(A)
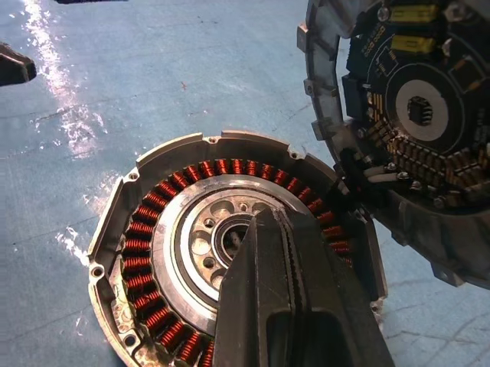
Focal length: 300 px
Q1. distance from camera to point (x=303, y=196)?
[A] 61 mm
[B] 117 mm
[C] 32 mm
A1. [B]

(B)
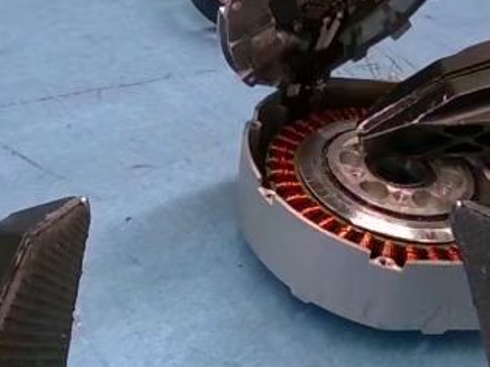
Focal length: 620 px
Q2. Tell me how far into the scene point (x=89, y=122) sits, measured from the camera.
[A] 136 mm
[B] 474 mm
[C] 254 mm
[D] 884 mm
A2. [C]

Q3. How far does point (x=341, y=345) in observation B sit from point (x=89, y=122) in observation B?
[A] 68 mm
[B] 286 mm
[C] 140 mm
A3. [C]

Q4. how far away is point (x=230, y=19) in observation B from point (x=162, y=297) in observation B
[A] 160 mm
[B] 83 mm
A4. [B]

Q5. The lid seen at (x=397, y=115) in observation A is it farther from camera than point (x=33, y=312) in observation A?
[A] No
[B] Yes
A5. [A]

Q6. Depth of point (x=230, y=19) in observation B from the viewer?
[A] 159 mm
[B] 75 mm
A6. [A]

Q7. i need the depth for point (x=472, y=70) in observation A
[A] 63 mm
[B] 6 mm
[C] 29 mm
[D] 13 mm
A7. [A]

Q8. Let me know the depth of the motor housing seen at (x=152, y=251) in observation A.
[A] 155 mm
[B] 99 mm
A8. [B]

